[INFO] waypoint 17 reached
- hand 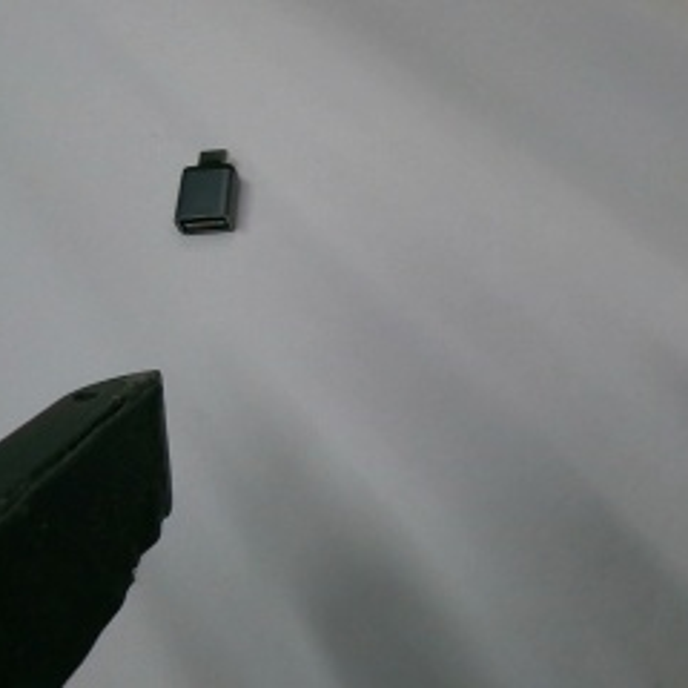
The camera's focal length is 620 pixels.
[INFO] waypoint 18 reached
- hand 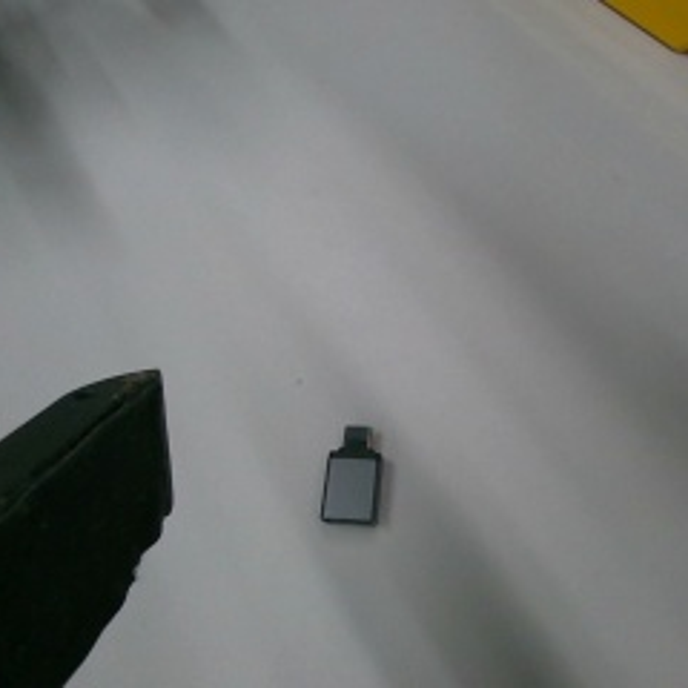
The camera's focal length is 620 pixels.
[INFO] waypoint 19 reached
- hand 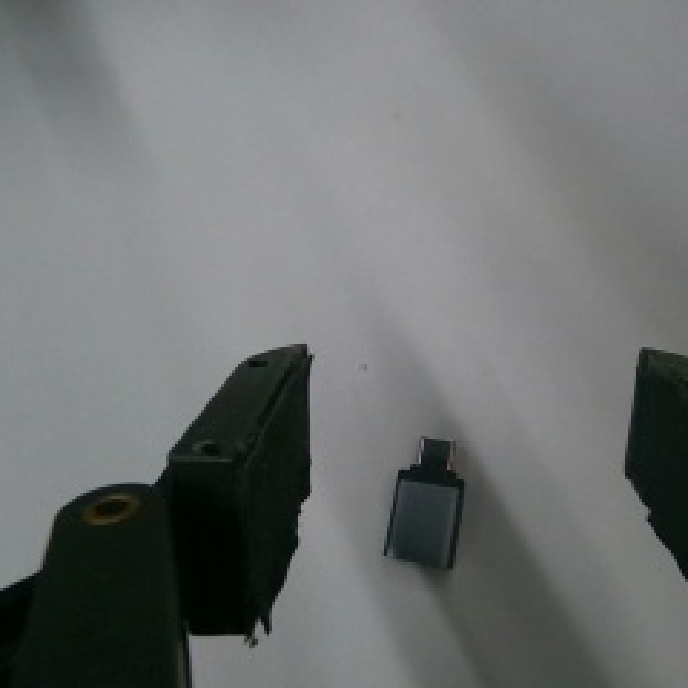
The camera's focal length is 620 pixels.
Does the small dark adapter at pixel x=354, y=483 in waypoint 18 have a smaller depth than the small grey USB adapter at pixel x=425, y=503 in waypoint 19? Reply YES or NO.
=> NO
